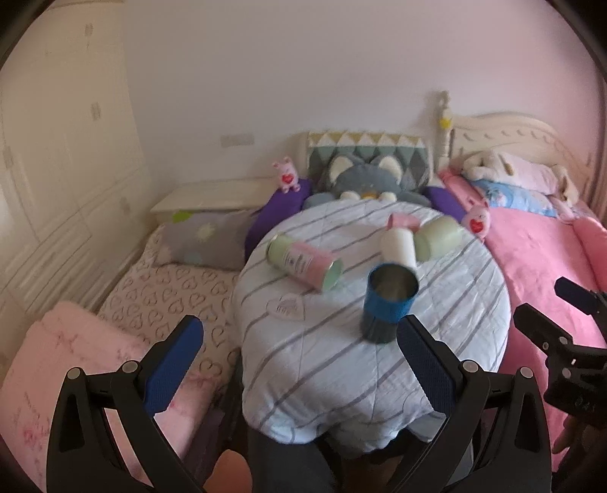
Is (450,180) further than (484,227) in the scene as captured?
Yes

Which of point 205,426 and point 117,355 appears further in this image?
point 117,355

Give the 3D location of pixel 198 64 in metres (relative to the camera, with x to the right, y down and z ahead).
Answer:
(-0.665, -1.246, 1.088)

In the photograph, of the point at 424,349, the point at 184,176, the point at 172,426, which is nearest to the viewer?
the point at 424,349

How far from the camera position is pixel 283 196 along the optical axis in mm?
1058

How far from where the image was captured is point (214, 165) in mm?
1575

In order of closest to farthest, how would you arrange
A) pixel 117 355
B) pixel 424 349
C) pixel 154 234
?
pixel 424 349, pixel 117 355, pixel 154 234

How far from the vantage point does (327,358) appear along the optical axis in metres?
0.302

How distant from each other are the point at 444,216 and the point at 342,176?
731 millimetres

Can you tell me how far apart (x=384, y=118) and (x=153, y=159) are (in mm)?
1804

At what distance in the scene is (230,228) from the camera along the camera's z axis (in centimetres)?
114.4

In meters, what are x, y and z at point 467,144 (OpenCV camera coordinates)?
(1.024, -0.640, 1.028)

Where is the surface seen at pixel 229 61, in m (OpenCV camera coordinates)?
(-0.432, -1.192, 1.068)

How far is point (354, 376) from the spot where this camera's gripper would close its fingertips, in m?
0.212

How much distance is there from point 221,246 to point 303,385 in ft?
3.096

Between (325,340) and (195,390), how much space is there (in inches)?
18.87

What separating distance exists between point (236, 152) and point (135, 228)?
1.080 metres

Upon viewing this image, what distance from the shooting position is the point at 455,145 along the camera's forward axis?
106.5 cm

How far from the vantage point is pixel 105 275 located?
1.333 meters

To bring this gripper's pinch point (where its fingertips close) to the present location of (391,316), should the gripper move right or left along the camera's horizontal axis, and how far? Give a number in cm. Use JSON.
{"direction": "right", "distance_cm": 11.3}

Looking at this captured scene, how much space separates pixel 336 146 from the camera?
45.26 inches

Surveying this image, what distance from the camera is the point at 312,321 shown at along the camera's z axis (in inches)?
13.91

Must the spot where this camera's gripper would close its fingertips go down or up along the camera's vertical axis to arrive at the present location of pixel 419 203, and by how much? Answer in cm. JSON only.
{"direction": "up", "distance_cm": 25.2}

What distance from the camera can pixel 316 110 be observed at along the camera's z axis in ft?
3.947

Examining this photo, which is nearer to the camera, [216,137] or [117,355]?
[117,355]

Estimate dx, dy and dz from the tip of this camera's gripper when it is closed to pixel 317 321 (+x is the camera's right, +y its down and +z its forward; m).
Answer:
(0.031, 0.076, 0.223)

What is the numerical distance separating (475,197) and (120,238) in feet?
7.878
